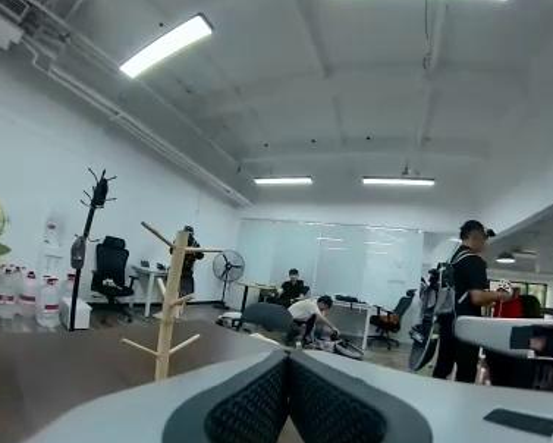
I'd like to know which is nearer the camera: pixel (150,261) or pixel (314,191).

pixel (150,261)

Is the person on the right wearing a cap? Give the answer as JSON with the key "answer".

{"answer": "yes"}

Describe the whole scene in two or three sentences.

This is a large white room with long ceiling lights, desks, office chairs and a standing fan. A wooden stand with pegs is on the table in the foreground, and large plastic bottles sit on the left. Several people are in the room, including one bending down near the back and one standing on the right with a backpack.

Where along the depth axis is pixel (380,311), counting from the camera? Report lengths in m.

3.73 metres

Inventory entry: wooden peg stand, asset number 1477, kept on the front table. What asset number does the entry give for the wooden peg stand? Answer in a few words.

Asset number 1477

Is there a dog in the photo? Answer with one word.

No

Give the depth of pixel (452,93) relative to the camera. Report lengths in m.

2.39 metres

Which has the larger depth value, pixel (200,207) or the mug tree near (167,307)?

pixel (200,207)

